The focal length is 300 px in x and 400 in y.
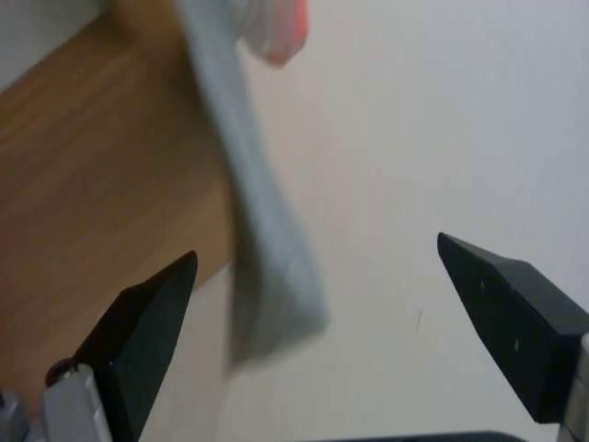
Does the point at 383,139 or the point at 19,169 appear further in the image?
the point at 383,139

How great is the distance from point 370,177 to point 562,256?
0.268m

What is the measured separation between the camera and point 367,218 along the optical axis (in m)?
0.411

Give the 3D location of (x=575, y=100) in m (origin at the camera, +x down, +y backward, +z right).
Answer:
(-0.127, -0.412, 0.394)

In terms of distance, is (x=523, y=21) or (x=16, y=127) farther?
(x=523, y=21)

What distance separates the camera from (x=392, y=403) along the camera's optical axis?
0.389 meters

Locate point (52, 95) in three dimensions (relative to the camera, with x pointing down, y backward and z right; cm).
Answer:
(-2.8, -8.8, -7.2)

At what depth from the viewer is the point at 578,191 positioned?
40.0cm

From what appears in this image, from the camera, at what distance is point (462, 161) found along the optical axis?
411 mm

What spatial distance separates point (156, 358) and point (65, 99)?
0.067 metres

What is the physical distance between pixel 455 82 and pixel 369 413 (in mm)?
364

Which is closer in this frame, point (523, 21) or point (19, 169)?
point (19, 169)

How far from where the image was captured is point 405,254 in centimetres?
40.4

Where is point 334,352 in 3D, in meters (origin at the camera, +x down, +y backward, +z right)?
(0.131, -0.398, 0.054)

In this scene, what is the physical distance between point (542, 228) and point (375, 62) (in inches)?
11.18

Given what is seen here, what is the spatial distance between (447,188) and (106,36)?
0.419 m

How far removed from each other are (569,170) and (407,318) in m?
0.271

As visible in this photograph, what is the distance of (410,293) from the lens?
400mm

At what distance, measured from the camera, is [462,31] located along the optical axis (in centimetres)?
42.7

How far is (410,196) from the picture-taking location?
411 millimetres

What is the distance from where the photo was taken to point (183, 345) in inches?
16.11
